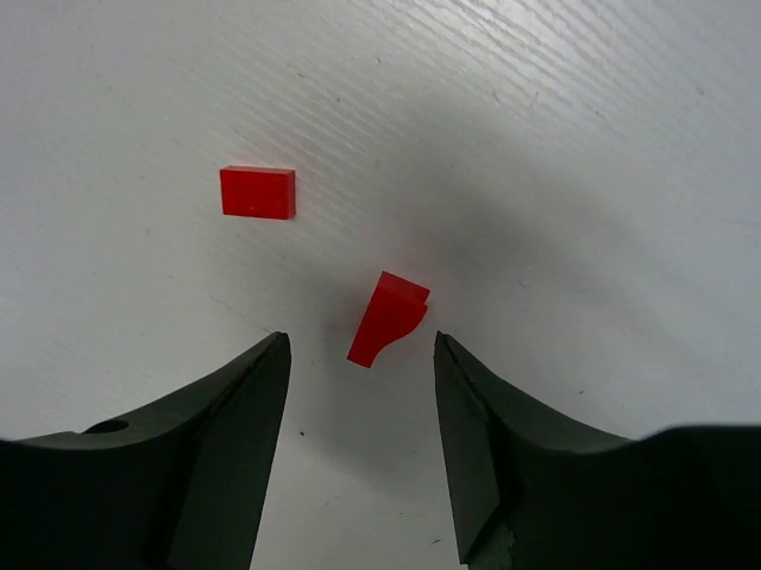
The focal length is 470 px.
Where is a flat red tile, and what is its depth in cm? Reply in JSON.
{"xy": [258, 192], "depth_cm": 15.9}
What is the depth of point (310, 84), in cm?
15.1
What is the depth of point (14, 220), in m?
0.188
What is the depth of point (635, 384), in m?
0.174
